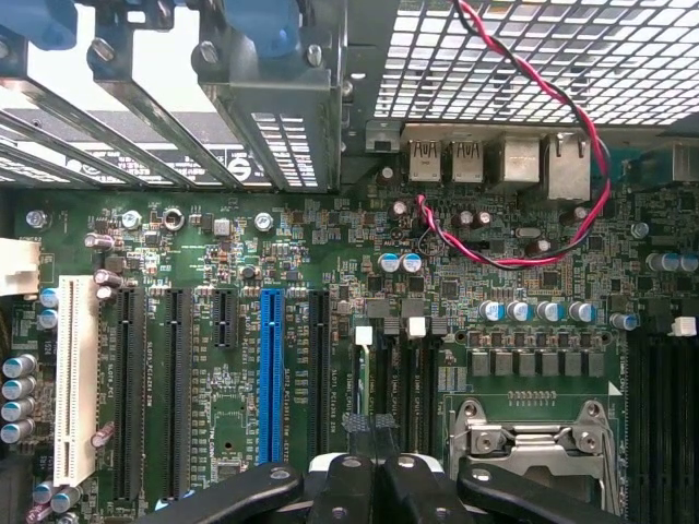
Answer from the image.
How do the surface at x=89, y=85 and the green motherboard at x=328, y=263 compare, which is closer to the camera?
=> The surface at x=89, y=85.
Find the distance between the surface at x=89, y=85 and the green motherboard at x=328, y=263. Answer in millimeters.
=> 118mm.
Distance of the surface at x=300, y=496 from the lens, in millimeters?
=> 88mm.
